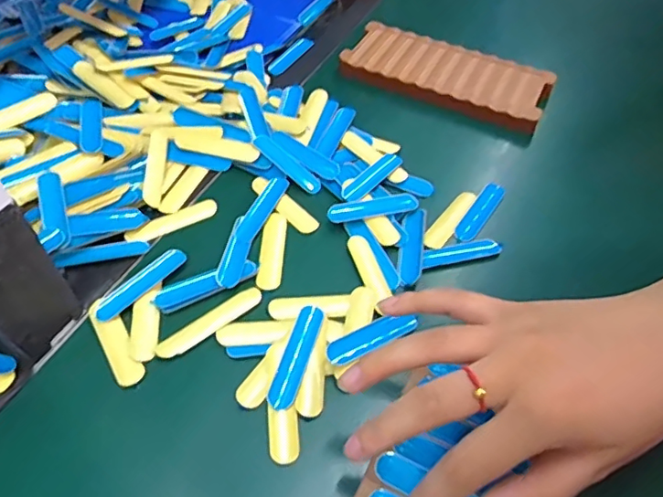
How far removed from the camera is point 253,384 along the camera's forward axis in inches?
11.23

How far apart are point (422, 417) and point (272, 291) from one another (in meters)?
0.137

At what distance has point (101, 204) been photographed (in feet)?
1.151

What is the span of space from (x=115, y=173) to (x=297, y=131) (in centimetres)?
13.5

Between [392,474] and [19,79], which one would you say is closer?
[392,474]

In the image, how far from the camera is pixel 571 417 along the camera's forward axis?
0.667 feet

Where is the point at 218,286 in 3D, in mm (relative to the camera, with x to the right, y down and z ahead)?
(-69, 23, 321)

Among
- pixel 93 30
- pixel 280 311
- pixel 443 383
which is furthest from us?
pixel 93 30

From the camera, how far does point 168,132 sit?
0.393 m

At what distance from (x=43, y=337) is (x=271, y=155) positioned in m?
0.190

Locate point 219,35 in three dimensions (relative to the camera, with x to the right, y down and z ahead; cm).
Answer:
(-10.7, -20.3, 50.4)

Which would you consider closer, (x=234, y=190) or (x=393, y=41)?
(x=234, y=190)

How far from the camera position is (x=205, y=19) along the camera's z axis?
0.523 m

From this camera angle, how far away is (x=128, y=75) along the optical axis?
16.47 inches

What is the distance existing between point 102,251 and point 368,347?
0.593ft

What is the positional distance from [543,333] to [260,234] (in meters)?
0.193

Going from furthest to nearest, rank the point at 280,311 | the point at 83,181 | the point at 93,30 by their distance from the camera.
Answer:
1. the point at 93,30
2. the point at 83,181
3. the point at 280,311

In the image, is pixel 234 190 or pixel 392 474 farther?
pixel 234 190

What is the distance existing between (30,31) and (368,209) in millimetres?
314

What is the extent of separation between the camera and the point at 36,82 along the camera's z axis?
0.408 metres

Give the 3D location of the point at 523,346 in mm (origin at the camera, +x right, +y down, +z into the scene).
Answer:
(80, 41, 223)

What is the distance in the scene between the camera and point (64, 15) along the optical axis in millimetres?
463

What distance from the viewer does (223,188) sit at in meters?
0.378
